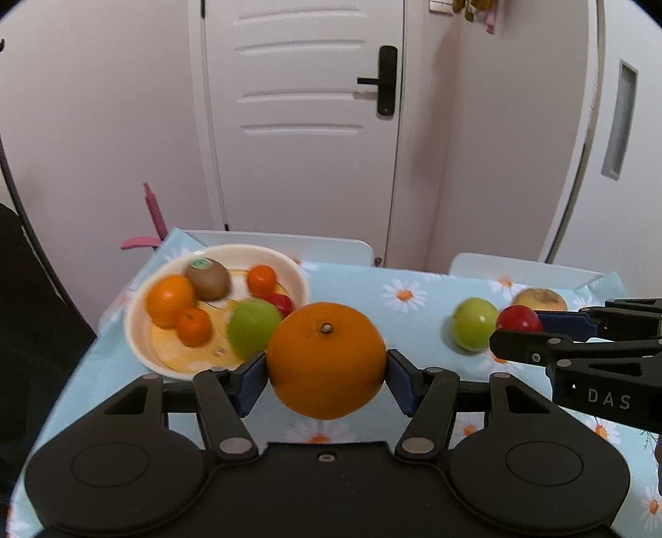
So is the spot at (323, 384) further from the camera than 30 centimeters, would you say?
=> nope
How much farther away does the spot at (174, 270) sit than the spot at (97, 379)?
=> 10.6 centimeters
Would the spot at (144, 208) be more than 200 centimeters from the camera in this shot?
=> nope
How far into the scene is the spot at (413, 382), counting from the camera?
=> 10.5 centimeters
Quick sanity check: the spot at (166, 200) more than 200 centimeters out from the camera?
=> nope
